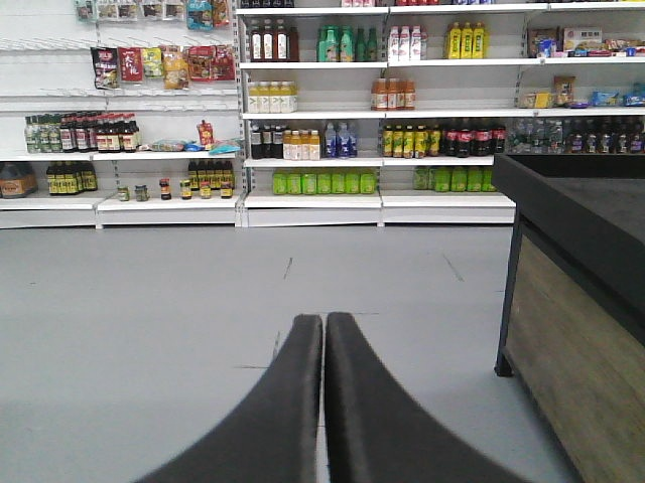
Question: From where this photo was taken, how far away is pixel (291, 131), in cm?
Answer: approximately 318.2 cm

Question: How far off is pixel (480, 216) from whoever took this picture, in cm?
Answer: approximately 317.0 cm

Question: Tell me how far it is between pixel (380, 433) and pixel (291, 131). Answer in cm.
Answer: approximately 318.1 cm

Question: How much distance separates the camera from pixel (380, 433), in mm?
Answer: approximately 70 mm

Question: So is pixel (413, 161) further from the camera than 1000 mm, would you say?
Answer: yep

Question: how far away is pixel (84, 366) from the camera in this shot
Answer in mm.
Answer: approximately 1758 mm

